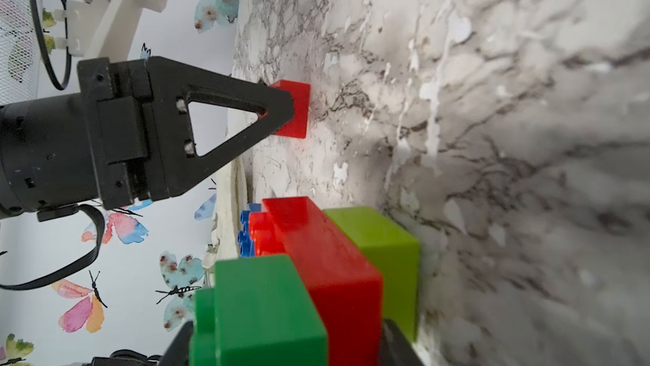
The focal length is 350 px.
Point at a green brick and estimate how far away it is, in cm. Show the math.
Pixel: (258, 342)
Opposite edges: (190, 357), (327, 357)
Size in pixels = 327 - 190 = 137 px
True size: about 2.4 cm
Distance = focal length * true size / size in pixels = 350 * 2.4 / 137 = 6.1 cm
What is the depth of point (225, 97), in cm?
18.4
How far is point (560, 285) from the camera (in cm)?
6.7
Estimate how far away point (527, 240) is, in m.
0.074
